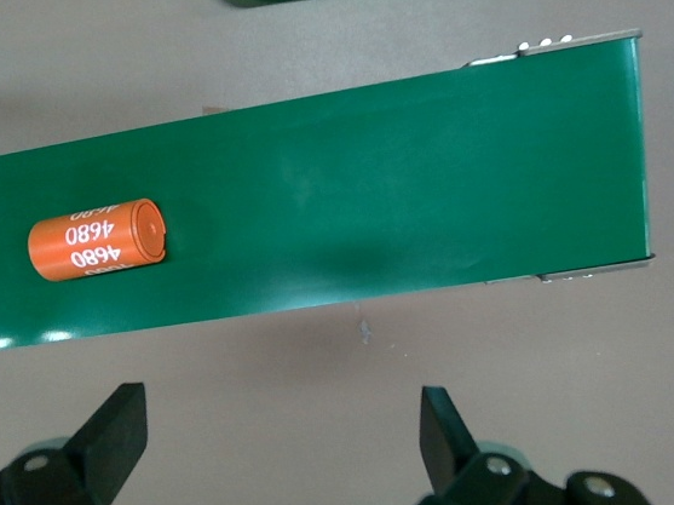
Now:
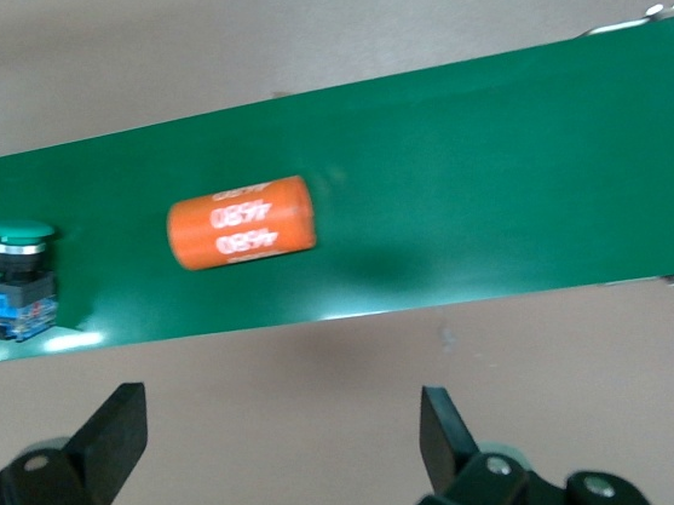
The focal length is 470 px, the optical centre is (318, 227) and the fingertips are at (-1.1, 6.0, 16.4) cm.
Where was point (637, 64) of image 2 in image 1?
[508, 93]
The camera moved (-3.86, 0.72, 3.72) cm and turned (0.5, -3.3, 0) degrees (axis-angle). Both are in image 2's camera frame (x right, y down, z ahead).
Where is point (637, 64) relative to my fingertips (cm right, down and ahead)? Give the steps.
Same point in image 1: (508, 93)
Lens distortion: small
With the camera's turn undone = (508, 93) rotated by (-0.5, 3.3, 0) degrees = (540, 94)
Parallax in x = 540 - 637 = -97 px
Pixels from centre = 540 - 318 = 222 px
Depth = (focal length × move right - pixels from centre × move ahead) / parallax = (470 × (-3.86) - 222 × 3.72) / (-97) = (-1814.2 - 825.84) / (-97) = -2640.04 / (-97) = 27.2 cm
Right of the camera ≈ 18.7 cm
Down from the camera ≈ -9.5 cm
From the fingertips = (right, down, depth) - fingertips = (18.7, -9.5, 27.2) - (-1.1, 6.0, 16.4) = (19.8, -15.5, 10.8) cm
Between the fingers? no
